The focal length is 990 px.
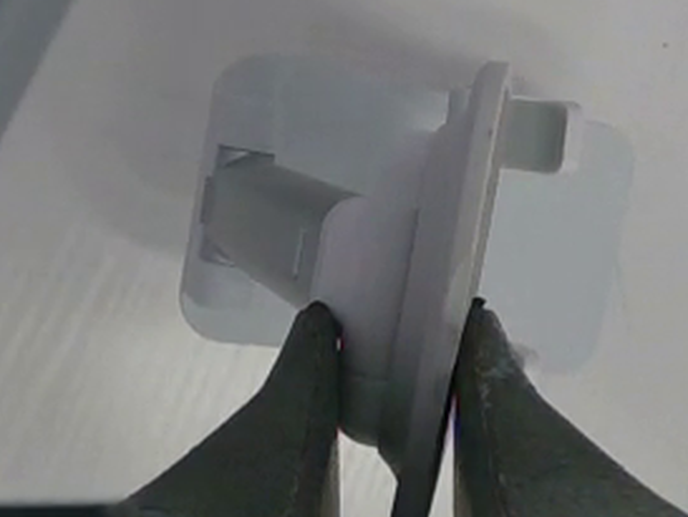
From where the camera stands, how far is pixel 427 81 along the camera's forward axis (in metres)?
0.284

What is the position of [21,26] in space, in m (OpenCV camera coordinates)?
(-0.084, -0.061, 0.263)

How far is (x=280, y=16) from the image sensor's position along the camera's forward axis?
0.271m

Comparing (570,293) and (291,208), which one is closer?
(291,208)

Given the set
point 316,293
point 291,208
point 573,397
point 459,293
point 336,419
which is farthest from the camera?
point 573,397

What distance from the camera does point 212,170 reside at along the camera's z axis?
0.222m

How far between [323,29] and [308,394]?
18.4 centimetres

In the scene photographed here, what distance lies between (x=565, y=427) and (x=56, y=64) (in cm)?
19.9

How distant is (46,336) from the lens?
0.877 ft

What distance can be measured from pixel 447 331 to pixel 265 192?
0.072 m

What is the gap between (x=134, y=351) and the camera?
0.896 feet

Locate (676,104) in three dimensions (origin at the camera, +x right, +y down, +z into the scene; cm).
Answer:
(10.5, -4.9, 30.5)

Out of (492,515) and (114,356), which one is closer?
(492,515)

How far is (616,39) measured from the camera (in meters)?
0.297

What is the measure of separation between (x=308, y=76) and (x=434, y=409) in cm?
12.0

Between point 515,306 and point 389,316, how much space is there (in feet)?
0.425

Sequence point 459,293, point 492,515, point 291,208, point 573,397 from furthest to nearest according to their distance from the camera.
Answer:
1. point 573,397
2. point 291,208
3. point 459,293
4. point 492,515

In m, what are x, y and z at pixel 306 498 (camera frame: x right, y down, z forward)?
(-0.003, 0.019, 0.082)

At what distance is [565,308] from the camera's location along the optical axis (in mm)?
268

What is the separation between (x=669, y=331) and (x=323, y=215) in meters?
0.191

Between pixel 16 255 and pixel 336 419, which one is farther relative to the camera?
pixel 16 255

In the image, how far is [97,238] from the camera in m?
0.267

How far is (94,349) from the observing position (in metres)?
0.270
